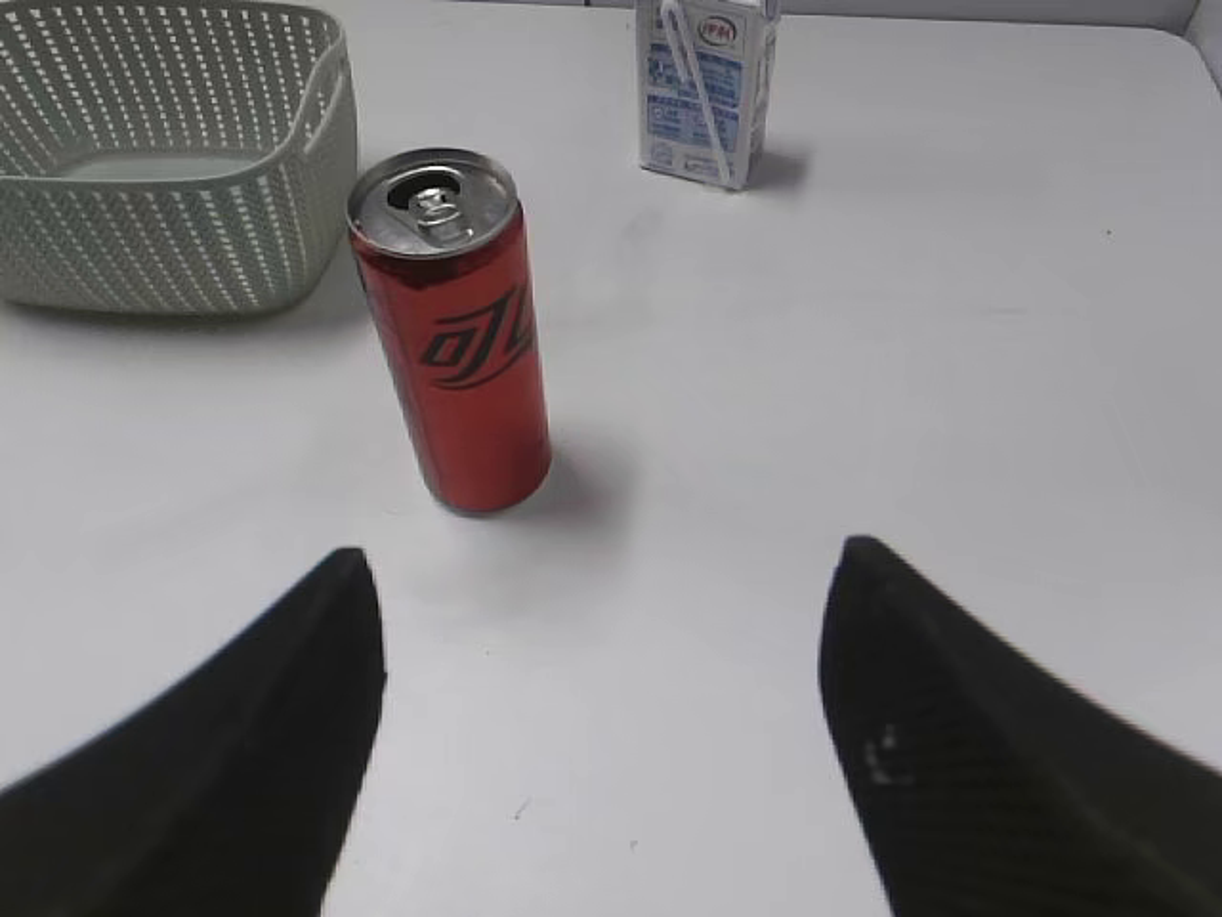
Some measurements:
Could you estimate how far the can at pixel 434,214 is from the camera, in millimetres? 288 millimetres
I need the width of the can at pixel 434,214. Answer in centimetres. 5.2 centimetres
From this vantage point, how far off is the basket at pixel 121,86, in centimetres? 52.7 centimetres
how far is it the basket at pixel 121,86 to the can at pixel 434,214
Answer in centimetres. 34.8 centimetres
